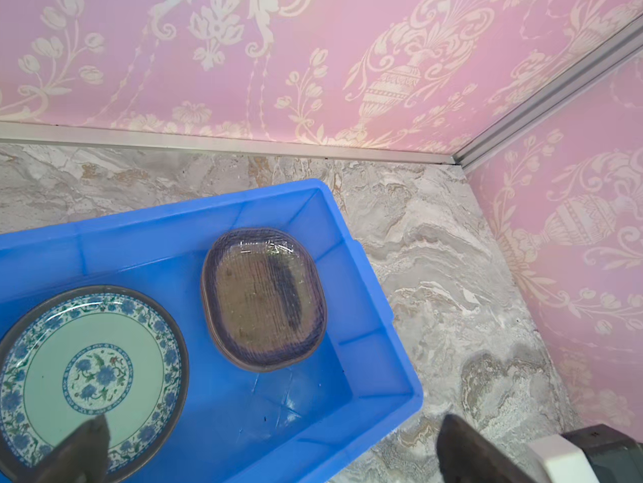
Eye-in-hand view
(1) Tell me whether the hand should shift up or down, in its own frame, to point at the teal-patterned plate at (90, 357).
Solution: down
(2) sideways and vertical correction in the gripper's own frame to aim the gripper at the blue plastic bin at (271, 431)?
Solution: right by 0.1 centimetres / down by 23.4 centimetres
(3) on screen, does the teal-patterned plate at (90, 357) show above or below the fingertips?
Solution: above
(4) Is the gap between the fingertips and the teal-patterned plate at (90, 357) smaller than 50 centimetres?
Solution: yes
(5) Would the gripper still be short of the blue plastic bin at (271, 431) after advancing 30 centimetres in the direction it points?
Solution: no
